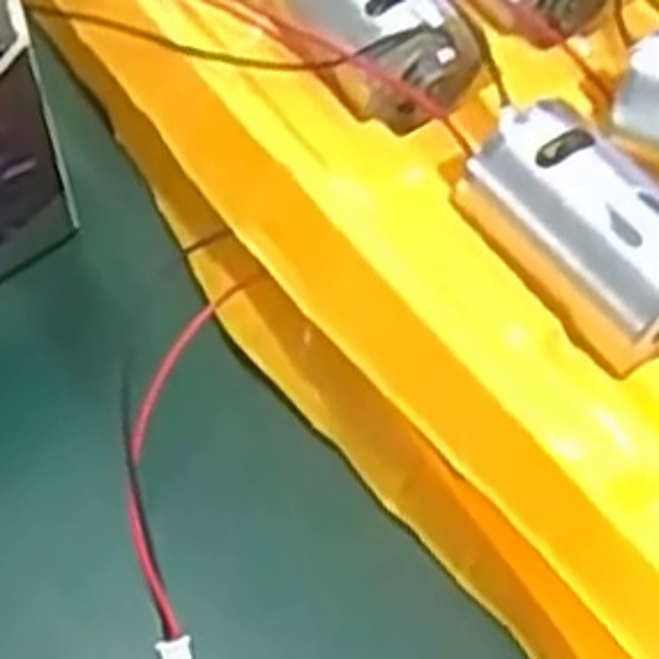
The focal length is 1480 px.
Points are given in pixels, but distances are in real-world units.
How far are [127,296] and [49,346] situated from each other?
0.025m

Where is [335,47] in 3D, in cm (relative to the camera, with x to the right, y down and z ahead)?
(0.1, -6.4, 34.1)

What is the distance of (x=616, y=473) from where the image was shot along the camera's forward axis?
287 mm

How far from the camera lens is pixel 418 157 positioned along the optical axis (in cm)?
33.8

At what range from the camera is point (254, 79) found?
1.140 ft

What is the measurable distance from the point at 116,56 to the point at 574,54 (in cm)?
11.0

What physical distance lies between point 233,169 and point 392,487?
0.083m

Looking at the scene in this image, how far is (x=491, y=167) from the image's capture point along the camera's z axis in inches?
12.69

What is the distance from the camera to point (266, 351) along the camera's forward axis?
0.361 metres

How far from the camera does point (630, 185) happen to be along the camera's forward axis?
1.020ft

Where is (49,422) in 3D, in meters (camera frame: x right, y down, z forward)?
(-0.075, 0.025, 0.393)

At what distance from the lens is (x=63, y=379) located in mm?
394

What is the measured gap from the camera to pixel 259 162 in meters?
0.338

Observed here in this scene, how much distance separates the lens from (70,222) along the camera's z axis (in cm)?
38.5

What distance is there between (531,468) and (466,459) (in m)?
0.015

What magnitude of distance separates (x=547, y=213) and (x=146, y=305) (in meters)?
0.125

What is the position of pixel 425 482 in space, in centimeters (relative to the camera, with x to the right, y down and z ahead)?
(2.2, 3.5, 34.0)

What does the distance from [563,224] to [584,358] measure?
0.028 meters
